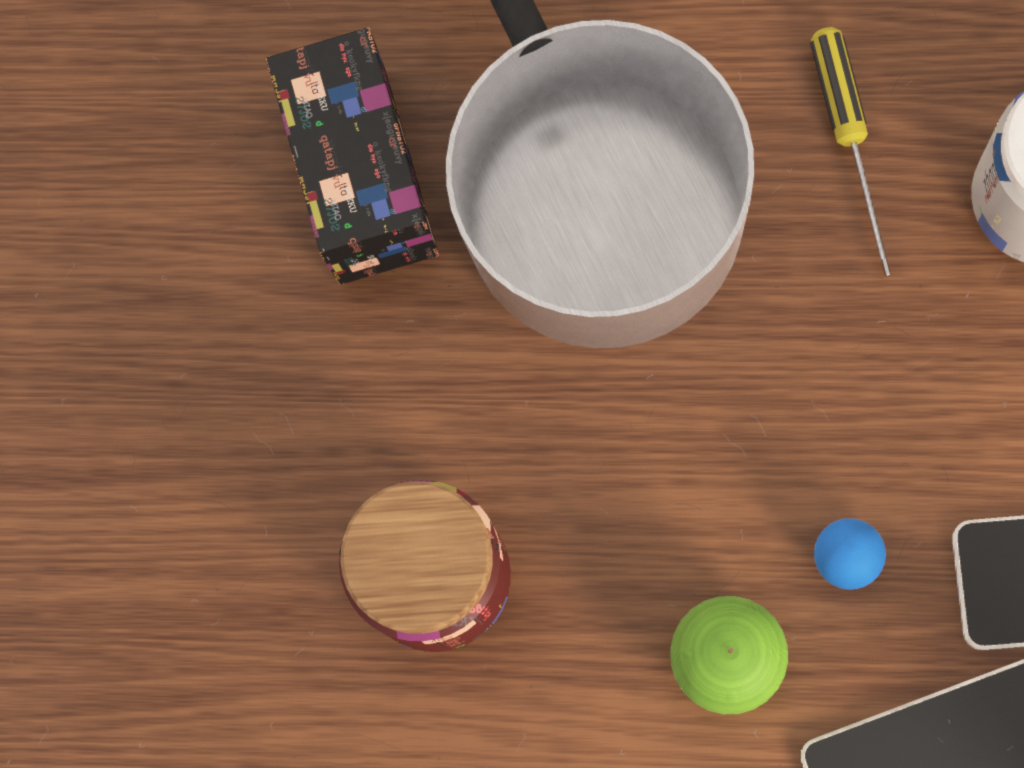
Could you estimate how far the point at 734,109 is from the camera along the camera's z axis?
3.957 feet

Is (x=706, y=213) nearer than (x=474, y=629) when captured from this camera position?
No

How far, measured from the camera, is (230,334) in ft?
4.251

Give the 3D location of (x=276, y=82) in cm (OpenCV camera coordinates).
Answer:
(-13.4, -17.2, 124.0)

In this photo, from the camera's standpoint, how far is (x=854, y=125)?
127.4cm

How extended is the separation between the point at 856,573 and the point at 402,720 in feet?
0.888

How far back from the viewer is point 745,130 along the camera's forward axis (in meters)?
1.199

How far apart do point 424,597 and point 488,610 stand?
53 mm

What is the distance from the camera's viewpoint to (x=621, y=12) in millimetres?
1317

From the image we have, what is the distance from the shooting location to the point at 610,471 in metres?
1.264

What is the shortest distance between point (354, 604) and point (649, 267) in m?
0.273

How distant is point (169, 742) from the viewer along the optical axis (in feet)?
4.108

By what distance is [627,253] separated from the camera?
1284 mm

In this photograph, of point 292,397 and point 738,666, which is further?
point 292,397

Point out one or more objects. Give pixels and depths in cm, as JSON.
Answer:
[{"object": "box", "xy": [352, 156], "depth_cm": 122.9}, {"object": "pot", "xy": [599, 178], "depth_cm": 129.4}]

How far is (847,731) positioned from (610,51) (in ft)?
1.341

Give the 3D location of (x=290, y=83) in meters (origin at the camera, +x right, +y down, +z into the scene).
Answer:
(-0.126, -0.171, 1.240)

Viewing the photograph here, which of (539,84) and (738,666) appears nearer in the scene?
(738,666)
